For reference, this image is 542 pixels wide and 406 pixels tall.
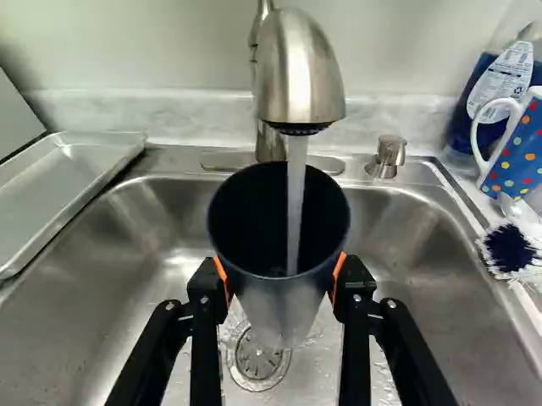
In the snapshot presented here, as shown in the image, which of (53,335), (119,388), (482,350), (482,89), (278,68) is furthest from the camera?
(482,89)

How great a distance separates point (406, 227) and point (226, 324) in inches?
14.16

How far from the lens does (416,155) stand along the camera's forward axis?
0.392 metres

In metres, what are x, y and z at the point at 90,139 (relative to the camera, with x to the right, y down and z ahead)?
(-0.403, -0.152, 0.420)

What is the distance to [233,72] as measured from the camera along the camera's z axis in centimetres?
36.5

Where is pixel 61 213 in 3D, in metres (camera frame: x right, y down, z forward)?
(-0.280, 0.003, 0.252)

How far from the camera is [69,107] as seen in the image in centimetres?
40.8

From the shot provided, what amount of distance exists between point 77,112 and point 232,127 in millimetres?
334

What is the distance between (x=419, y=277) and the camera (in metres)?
0.323

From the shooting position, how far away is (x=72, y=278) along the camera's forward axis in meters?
0.274

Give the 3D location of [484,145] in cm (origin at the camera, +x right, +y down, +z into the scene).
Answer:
(31.3, -10.1, 30.0)

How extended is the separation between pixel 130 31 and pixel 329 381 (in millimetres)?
664

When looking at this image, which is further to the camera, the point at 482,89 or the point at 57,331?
the point at 482,89

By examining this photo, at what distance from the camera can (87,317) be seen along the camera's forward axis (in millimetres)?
297

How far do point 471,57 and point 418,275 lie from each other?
36.6 cm

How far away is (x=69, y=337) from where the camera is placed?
269 millimetres

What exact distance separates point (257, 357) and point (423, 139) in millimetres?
506

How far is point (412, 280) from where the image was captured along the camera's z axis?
1.111 ft

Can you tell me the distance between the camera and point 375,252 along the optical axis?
38.0 centimetres

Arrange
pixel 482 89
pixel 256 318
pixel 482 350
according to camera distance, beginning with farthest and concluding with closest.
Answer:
pixel 482 89, pixel 482 350, pixel 256 318

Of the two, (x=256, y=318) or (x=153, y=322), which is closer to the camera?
(x=153, y=322)

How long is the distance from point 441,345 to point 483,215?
0.618 feet

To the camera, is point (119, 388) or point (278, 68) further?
point (278, 68)
